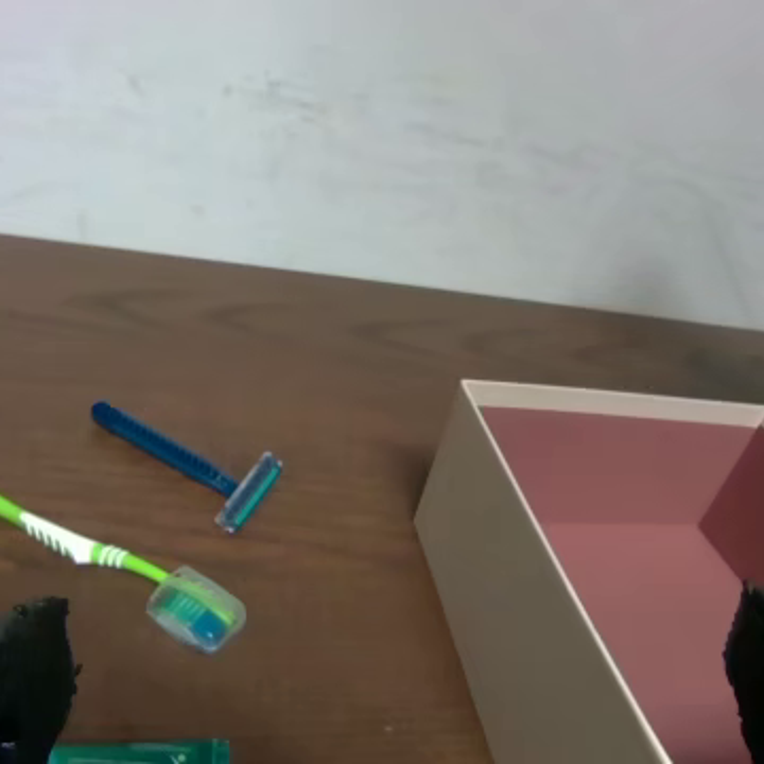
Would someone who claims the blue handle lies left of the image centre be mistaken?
no
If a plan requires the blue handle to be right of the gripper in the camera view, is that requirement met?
no
